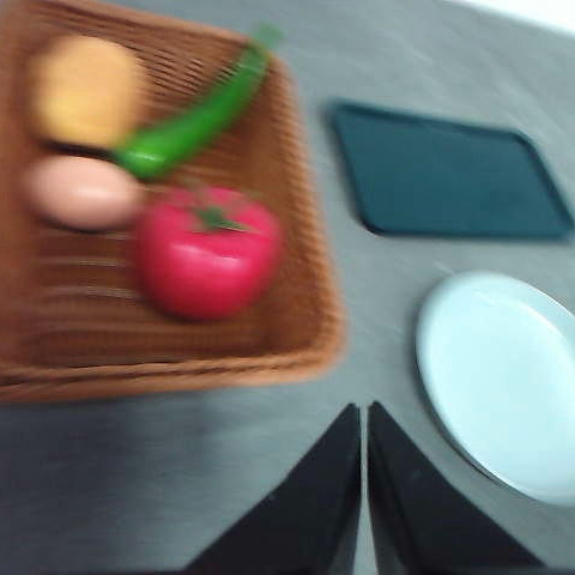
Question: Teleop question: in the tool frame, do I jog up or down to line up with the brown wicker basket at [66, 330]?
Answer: down

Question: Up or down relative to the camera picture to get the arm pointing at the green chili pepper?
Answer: up

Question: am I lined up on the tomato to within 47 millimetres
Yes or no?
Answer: no

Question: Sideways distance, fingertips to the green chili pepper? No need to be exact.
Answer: left 135 millimetres

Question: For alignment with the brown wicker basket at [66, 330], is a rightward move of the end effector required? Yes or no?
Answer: no

